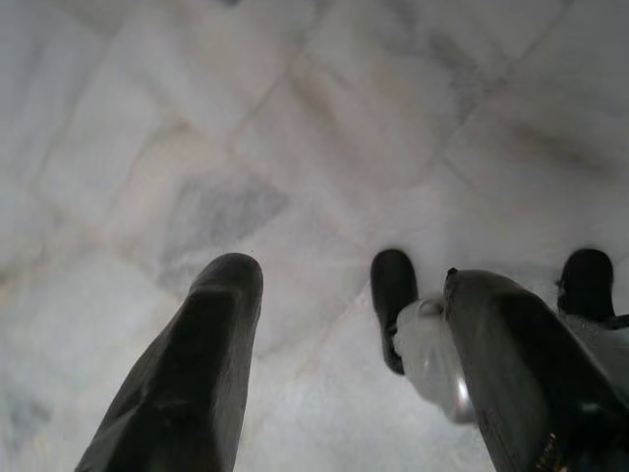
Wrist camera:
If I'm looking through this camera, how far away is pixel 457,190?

About 635 millimetres.

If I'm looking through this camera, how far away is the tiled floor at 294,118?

About 662 millimetres.

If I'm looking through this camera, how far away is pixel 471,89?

About 633 millimetres.

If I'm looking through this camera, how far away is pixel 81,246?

About 705 millimetres.

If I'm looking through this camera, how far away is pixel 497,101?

About 630 millimetres.

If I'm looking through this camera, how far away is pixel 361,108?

About 650 millimetres.

